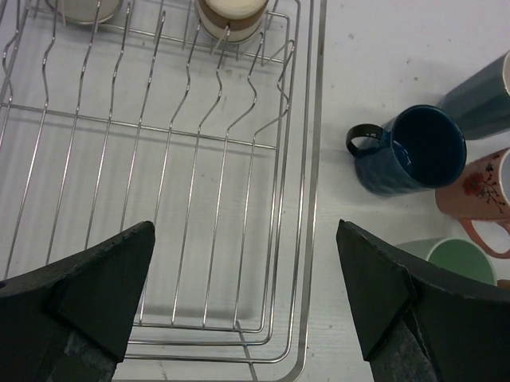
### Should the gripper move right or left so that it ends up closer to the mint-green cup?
right

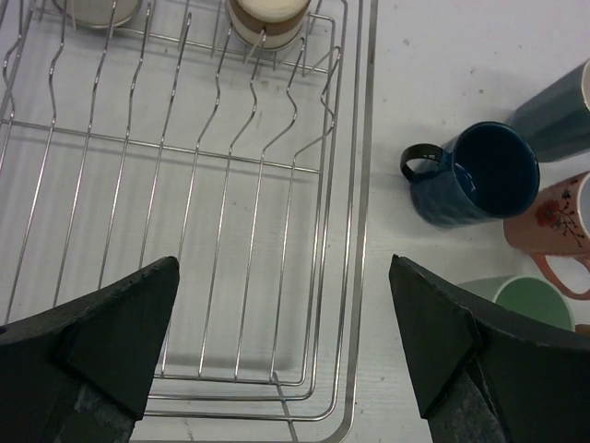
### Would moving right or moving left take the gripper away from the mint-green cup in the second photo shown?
left

